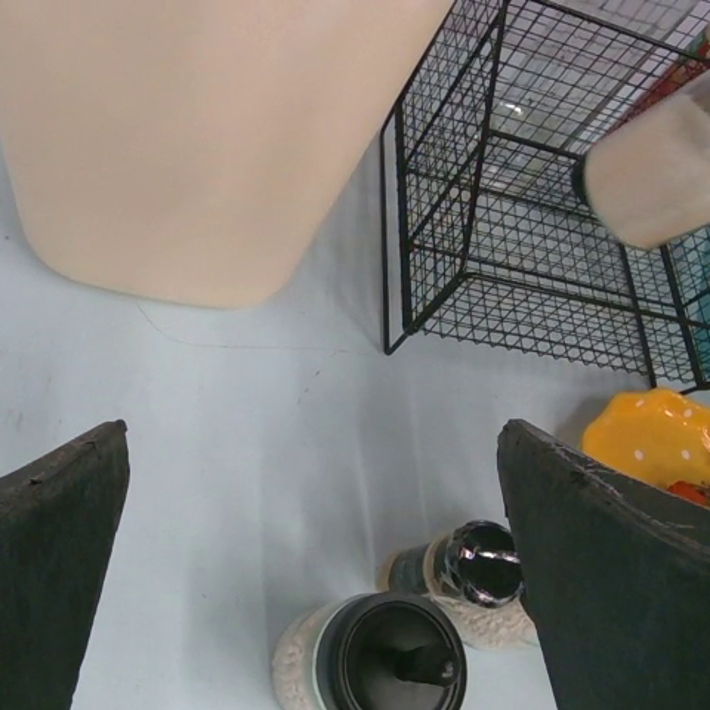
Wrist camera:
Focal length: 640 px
If the robot grabbed the bottle located at (190, 110) when it meant to grab the black cap located at (389, 647), did it err to the right or left?
Answer: left
If the bottle located at (190, 110) is tapped gently on its left side as the camera sees it, so it shifts a bit, are the black cap located at (389, 647) and the bottle located at (190, 110) further apart or closer together afterwards?
Answer: closer together
